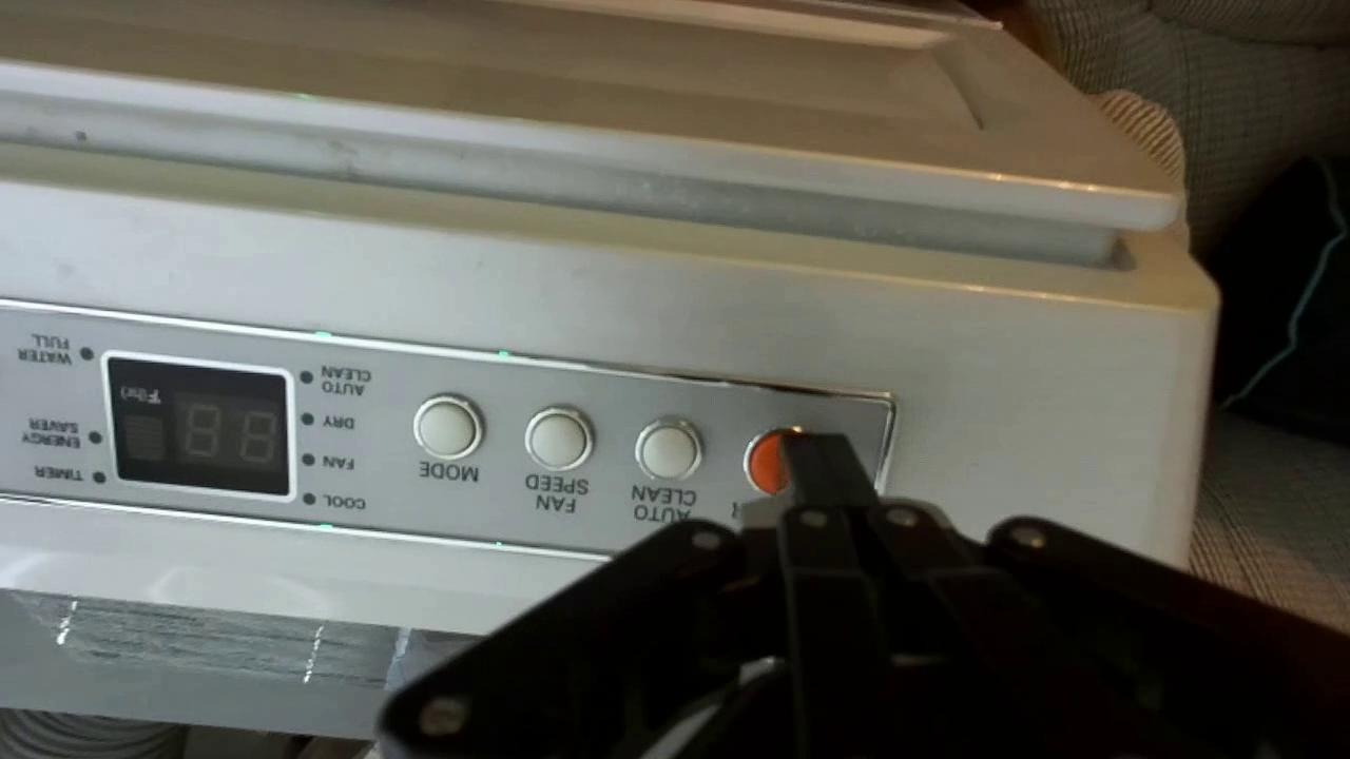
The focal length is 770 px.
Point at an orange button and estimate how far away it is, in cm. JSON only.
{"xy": [765, 460], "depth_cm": 18.1}
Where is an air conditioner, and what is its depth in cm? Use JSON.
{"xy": [592, 306], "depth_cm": 17.2}
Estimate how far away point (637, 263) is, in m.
0.169
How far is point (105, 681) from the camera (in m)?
0.267
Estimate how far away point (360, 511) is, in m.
0.185
